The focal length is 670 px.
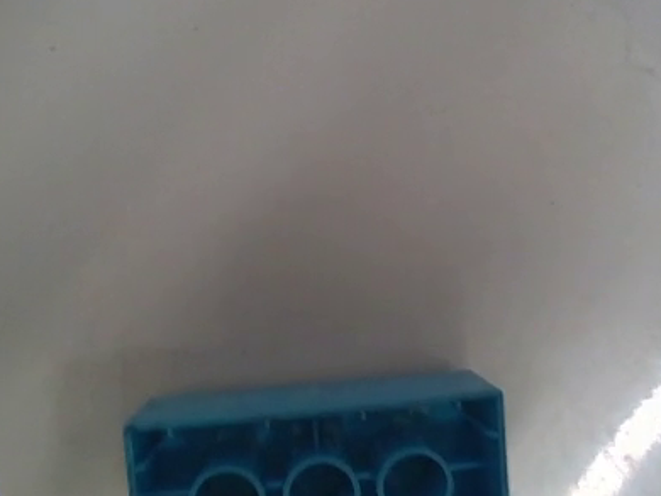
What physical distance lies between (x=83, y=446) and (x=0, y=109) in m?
0.068

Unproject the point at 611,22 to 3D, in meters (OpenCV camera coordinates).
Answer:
(0.057, -0.046, 0.137)

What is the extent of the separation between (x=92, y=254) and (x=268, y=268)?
3.5cm

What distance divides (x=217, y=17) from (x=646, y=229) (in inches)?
3.80

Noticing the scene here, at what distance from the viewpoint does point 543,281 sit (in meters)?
0.136

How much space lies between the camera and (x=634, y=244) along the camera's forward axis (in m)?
0.137

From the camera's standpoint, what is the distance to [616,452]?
0.137 m

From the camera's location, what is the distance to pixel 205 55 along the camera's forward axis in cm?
13.2

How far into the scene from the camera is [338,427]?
114 mm

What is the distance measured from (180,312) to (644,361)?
0.095 metres

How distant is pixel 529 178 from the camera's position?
13.6 cm

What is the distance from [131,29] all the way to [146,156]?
2.5cm

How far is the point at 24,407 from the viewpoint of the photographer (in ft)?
0.425

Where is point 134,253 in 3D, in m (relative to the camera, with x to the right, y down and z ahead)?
(-0.039, 0.001, 0.131)

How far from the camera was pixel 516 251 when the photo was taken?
0.136 m

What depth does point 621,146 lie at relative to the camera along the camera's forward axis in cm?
13.7

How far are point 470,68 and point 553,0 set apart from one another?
22mm

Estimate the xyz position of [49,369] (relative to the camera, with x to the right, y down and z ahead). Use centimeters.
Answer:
(-5.5, 2.4, 13.0)
